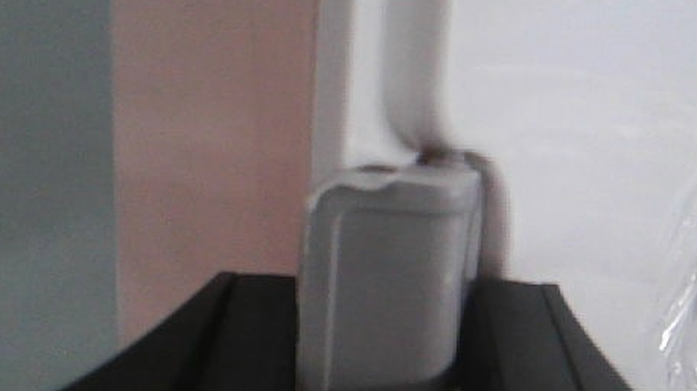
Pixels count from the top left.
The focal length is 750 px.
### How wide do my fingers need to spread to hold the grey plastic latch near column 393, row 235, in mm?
The span of the grey plastic latch near column 393, row 235 from edge to edge is 23 mm.

